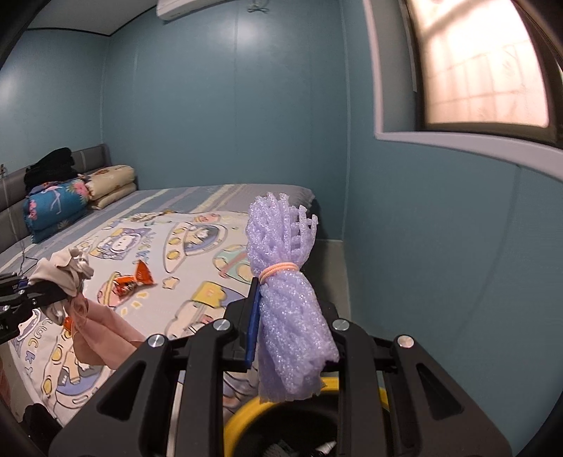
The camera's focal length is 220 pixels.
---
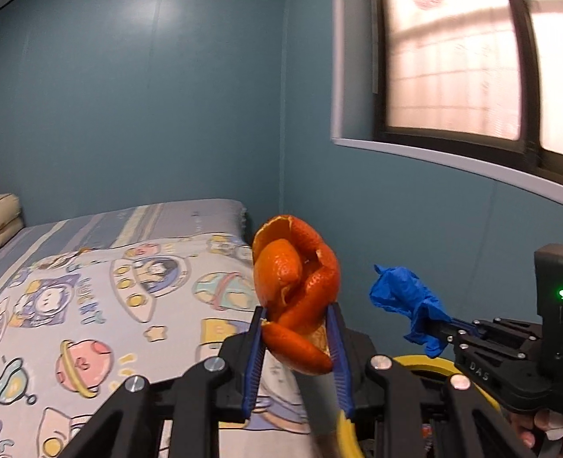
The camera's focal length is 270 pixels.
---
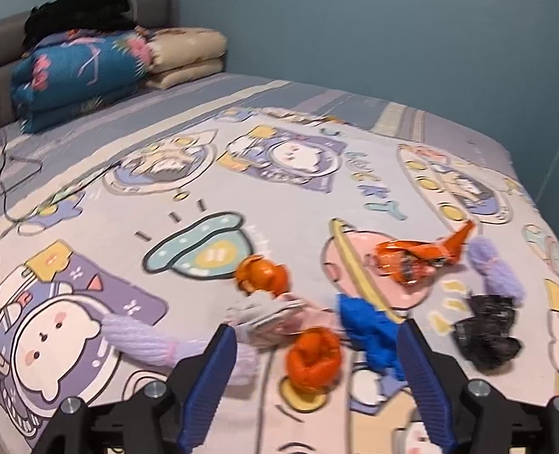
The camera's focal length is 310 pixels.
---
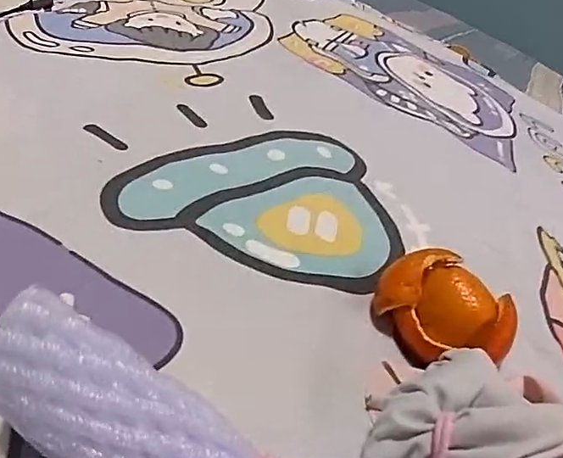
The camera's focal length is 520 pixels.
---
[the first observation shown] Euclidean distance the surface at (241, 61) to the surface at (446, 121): 61.2 inches
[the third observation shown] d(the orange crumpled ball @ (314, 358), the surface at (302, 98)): 50.4 inches
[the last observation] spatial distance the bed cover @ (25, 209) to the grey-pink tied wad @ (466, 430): 7.7 inches
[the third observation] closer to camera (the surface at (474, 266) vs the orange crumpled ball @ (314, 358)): the orange crumpled ball @ (314, 358)
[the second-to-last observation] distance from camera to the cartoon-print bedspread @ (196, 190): 20.8 inches
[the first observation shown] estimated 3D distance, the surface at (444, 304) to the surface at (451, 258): 2.9 inches
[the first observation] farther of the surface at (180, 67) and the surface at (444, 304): the surface at (180, 67)
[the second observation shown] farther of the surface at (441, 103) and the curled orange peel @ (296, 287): the surface at (441, 103)
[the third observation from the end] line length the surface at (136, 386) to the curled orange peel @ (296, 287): 3.1 inches
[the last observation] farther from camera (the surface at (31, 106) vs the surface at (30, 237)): the surface at (31, 106)
